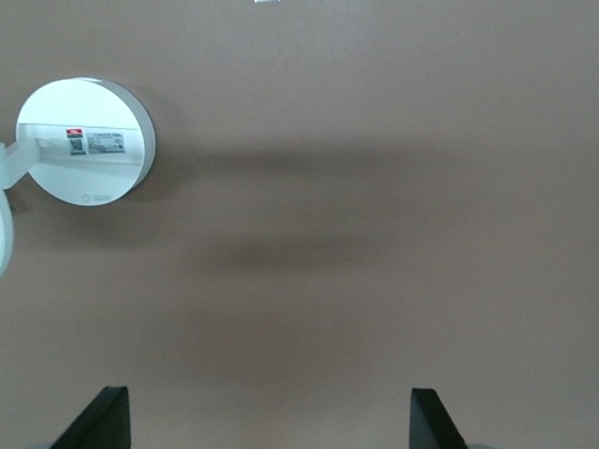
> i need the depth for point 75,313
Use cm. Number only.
53.1
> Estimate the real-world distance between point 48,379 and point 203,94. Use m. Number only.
0.383
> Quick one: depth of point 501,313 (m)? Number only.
0.533
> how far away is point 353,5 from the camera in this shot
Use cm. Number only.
42.9
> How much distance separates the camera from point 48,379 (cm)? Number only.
55.9
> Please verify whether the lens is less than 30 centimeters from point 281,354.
No
